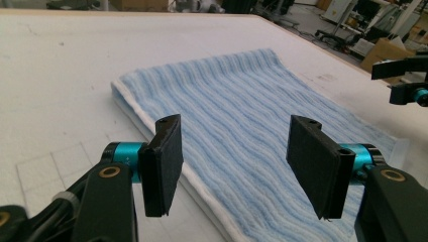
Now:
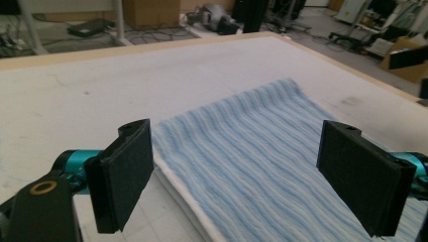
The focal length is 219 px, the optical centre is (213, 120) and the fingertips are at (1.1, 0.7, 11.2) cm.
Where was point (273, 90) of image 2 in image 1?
[252, 57]
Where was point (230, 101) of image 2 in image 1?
[209, 61]
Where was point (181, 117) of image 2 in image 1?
[158, 68]
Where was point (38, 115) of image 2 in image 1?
[7, 57]
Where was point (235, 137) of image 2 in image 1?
[211, 92]
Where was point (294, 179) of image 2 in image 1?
[264, 130]
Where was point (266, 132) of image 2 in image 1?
[242, 91]
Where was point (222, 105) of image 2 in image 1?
[201, 63]
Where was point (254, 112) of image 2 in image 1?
[232, 74]
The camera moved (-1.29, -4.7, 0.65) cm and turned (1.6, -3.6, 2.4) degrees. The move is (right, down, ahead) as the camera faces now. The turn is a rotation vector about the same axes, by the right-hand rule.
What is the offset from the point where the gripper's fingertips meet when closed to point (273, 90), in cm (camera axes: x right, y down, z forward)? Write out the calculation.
Same point in image 1: (252, 57)
Lens distortion: small
Corrected for the turn = (252, 57) rotated by (-1.6, 3.6, -2.4) degrees = (263, 61)
Parallax in y = 61 - 90 = -29 px
Pixels from centre = 61 - 120 = -59 px
Depth = (focal length * move down - pixels from centre * move ahead) / parallax = (219 * (-4.7) - (-59) * 0.65) / (-29) = (-1029.3 - (-38.35)) / (-29) = -990.95 / (-29) = 34.2 cm
Right of the camera = (x - centre x) * depth / focal length = (273 - 213) * 34.2 / 219 = 9.4 cm
Down from the camera = (y - centre y) * depth / focal length = (90 - 120) * 34.2 / 219 = -4.7 cm
Offset = (right, down, depth) - fingertips = (9.4, -4.7, 34.2) - (1.1, 0.7, 11.2) = (8.3, -5.4, 23.0) cm
Would the fingertips close on that exact spot? no
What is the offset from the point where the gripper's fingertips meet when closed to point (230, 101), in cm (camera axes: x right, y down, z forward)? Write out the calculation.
Same point in image 1: (209, 61)
Lens distortion: small
Corrected for the turn = (209, 61) rotated by (-1.6, 3.6, -2.4) degrees = (220, 67)
Parallax in y = 67 - 101 = -34 px
Pixels from centre = 67 - 120 = -53 px
Depth = (focal length * move down - pixels from centre * move ahead) / parallax = (219 * (-4.7) - (-53) * 0.65) / (-34) = (-1029.3 - (-34.45)) / (-34) = -994.85 / (-34) = 29.3 cm
Right of the camera = (x - centre x) * depth / focal length = (230 - 213) * 29.3 / 219 = 2.3 cm
Down from the camera = (y - centre y) * depth / focal length = (101 - 120) * 29.3 / 219 = -2.5 cm
Offset = (right, down, depth) - fingertips = (2.3, -2.5, 29.3) - (1.1, 0.7, 11.2) = (1.2, -3.2, 18.1) cm
Would the fingertips close on that exact spot? no
